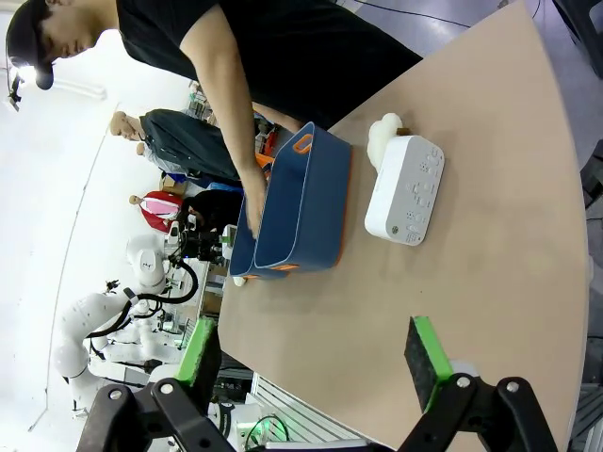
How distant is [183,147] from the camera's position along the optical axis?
1.972 metres

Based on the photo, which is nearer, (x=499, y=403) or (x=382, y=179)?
(x=499, y=403)

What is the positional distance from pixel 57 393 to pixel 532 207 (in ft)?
16.235

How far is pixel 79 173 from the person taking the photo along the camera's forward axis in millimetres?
3683

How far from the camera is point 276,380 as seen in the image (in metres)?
0.681

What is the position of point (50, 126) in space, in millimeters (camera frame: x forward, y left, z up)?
(3459, 3314, 1396)

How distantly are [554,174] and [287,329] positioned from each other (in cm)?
58.0

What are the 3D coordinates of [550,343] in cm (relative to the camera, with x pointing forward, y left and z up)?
(23.9, -22.5, -10.0)

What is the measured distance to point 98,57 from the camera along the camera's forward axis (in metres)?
3.318

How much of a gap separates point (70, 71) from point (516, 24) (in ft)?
16.051

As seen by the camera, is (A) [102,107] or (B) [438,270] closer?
(B) [438,270]

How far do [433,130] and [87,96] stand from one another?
4.862 m

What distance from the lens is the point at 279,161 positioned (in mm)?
778

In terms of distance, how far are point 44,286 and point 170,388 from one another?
449.5 cm

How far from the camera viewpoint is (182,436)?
0.072m

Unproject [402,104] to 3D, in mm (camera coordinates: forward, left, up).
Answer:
(541, -173, 221)

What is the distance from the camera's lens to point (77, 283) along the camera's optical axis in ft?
11.593

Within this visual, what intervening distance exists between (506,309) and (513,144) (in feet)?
0.605

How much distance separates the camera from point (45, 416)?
3076 mm

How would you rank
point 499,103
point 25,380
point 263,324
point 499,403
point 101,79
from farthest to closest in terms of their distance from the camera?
1. point 101,79
2. point 25,380
3. point 263,324
4. point 499,103
5. point 499,403

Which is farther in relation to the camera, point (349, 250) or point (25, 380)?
point (25, 380)

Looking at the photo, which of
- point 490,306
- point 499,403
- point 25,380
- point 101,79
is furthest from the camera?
point 101,79

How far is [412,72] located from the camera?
0.537 meters
